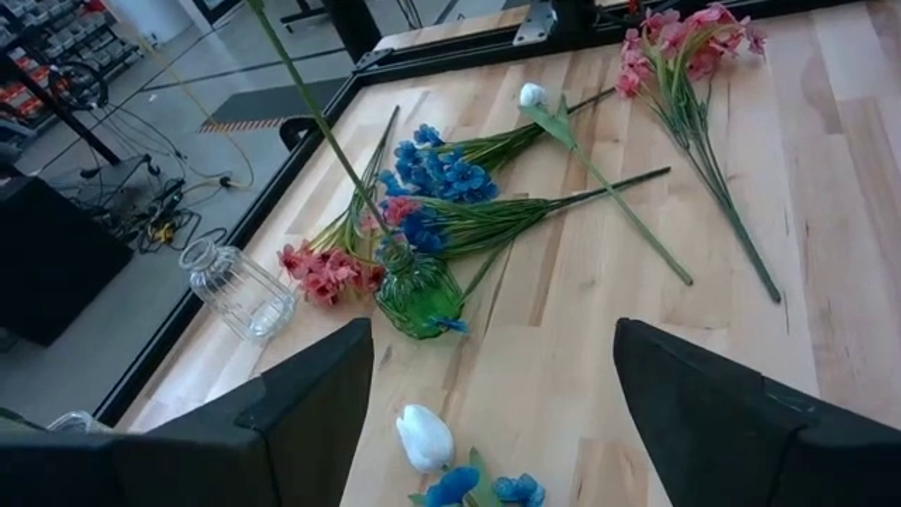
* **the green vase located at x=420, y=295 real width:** 0.07m
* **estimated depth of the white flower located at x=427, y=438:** 0.30m
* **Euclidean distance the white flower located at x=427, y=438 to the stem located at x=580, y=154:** 0.32m
